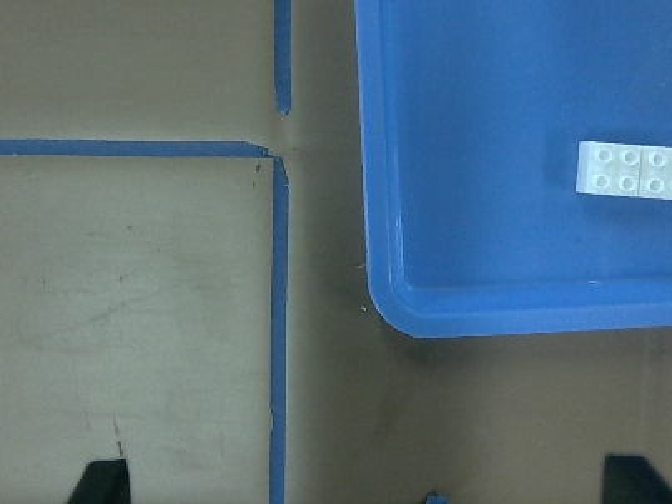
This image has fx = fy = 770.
claw alignment to the blue tray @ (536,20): right 128 millimeters, up 126 millimeters
the blue tray distance along gripper axis: 348 millimeters
